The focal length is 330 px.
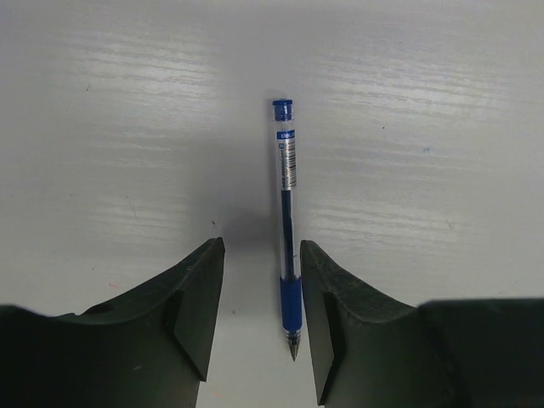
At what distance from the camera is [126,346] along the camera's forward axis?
0.05 meters

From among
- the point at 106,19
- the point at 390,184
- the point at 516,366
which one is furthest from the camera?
the point at 390,184

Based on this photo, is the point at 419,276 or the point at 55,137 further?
the point at 419,276

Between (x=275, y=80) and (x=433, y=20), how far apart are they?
0.219ft

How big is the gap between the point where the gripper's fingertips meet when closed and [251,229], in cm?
1.2

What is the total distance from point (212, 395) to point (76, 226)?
12.3cm

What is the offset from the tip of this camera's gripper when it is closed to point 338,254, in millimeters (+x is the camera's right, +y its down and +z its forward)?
(38, 7, 16)

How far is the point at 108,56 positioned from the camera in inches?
5.00

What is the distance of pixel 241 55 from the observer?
130 mm

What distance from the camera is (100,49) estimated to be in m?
0.13

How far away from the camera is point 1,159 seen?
138mm

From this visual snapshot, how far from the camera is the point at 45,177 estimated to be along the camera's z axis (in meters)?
0.14

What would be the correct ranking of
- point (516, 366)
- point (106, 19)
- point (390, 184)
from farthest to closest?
point (390, 184)
point (106, 19)
point (516, 366)

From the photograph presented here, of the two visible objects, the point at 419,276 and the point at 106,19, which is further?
the point at 419,276

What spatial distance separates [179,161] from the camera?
0.471ft

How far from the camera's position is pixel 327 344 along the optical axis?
0.224ft

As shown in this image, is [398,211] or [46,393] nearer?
[46,393]

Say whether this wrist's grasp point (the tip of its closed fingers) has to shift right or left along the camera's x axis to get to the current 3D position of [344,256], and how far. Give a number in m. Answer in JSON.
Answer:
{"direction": "right", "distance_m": 0.041}

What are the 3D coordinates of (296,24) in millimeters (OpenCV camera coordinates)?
(8, -71, 128)

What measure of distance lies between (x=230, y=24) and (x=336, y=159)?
0.07m

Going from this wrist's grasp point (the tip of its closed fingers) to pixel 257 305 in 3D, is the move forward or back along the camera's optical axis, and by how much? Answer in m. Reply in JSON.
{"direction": "forward", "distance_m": 0.024}

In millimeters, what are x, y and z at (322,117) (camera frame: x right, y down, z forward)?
(20, -39, 141)

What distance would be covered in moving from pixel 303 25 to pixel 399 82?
0.05 m

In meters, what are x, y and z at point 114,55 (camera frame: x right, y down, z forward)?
(-0.062, -0.059, 0.127)

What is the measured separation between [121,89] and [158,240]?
0.221 feet

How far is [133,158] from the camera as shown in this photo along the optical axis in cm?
14.2

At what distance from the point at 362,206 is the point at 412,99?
0.169 feet
